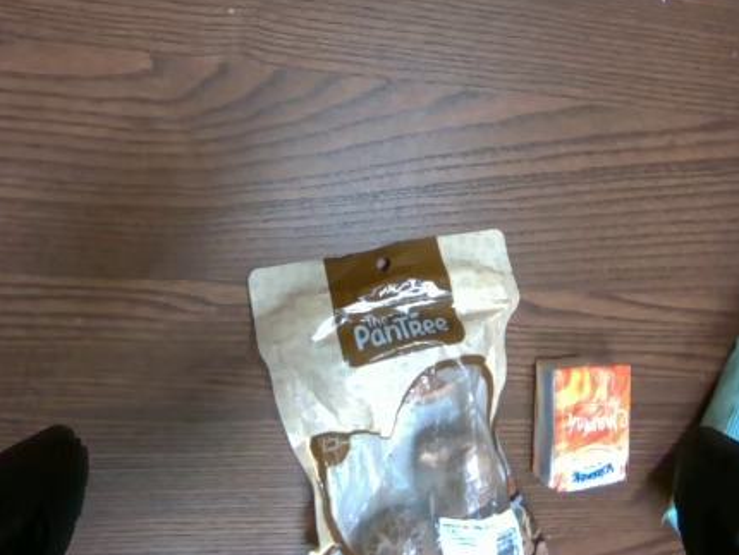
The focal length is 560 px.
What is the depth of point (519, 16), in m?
0.340
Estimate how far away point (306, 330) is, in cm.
30.3
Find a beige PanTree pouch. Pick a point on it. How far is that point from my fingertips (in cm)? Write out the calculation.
Where the fingertips would meet: pixel (366, 458), depth ≈ 9.5 cm
Beige PanTree pouch: pixel (378, 320), depth ≈ 30.7 cm
Ahead = object depth − fingertip depth = 30.7 − 9.5 = 21.2 cm
Right of the fingertips ≈ 0.5 cm
Down from the fingertips ≈ -0.1 cm
Total distance = √(ahead² + right² + down²) = √(21.2² + 0.5² + (-0.1)²) = 21.2 cm
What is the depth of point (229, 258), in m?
0.312
